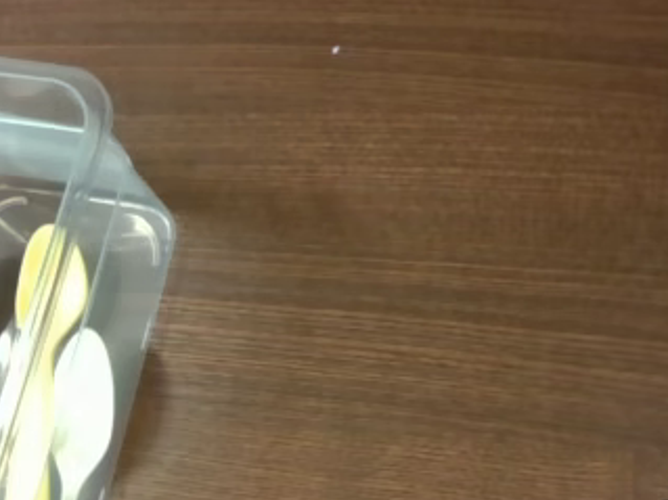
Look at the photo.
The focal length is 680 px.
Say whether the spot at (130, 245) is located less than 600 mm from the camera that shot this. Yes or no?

yes

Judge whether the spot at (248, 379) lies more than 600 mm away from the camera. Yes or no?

no

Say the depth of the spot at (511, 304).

about 282 mm

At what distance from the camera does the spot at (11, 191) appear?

about 328 mm

